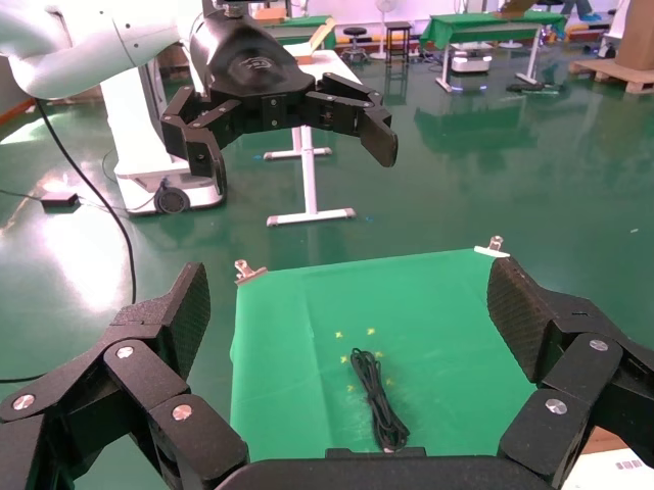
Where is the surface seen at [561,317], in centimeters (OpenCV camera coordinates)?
(5.9, 1.8, 11.2)

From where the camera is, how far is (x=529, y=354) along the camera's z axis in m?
0.123

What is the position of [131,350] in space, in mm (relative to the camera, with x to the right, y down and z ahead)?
(-44, 24, 99)

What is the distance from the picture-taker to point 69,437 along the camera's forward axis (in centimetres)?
9.0

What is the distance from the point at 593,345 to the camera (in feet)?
0.326

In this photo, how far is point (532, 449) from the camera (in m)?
0.071

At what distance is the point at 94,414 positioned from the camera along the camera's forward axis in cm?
9.2

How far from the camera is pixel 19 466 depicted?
7.1cm

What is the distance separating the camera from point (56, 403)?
0.282 feet

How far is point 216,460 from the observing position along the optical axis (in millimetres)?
72

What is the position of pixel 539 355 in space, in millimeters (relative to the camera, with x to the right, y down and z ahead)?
(56, 29, 117)

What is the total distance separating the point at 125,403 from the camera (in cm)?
9.8
